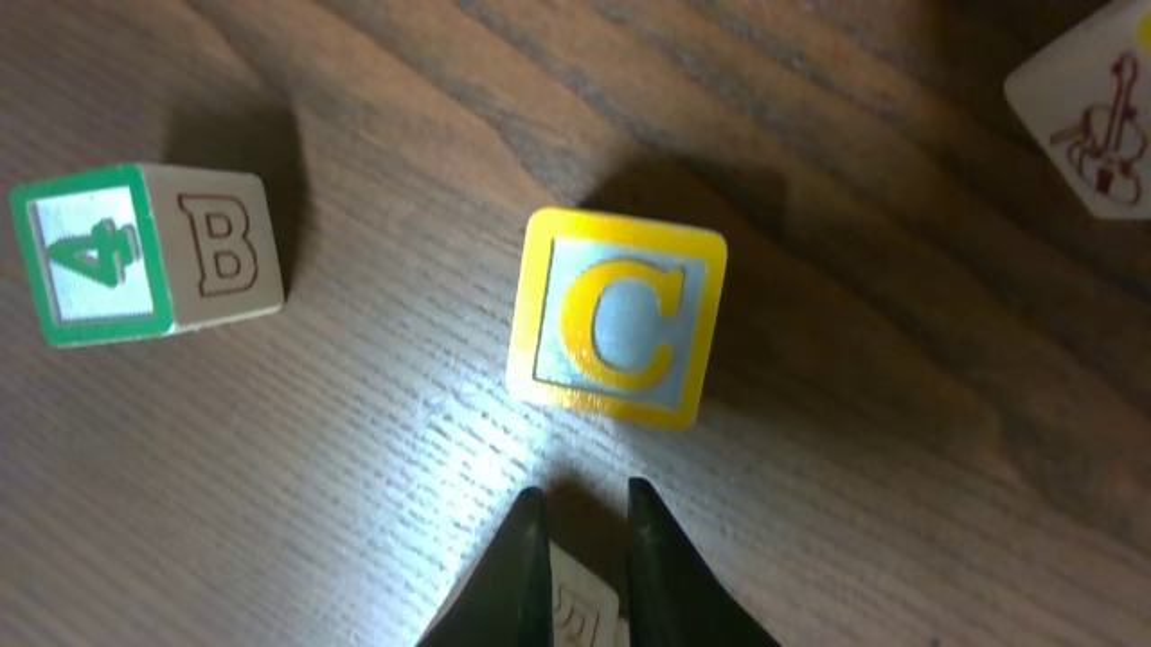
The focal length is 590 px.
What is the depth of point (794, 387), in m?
0.112
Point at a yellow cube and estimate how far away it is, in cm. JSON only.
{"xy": [621, 275], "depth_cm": 8.8}
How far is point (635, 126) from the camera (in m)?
0.111
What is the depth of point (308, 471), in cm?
13.7
